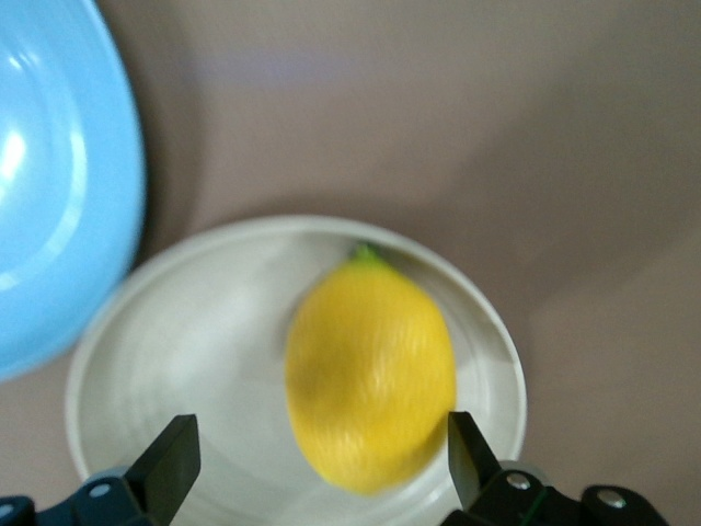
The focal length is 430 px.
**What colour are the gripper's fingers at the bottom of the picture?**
The gripper's fingers are black.

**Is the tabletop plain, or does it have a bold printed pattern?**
The tabletop looks plain, with no bold printed pattern.

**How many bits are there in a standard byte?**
Eight bits

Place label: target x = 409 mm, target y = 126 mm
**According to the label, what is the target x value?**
The target x value is 409 mm.

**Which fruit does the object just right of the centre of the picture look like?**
A lemon

**Could you work out the distance between the lemon at 369,379 and the spot at 110,147? Use m. Digits only.**
0.120

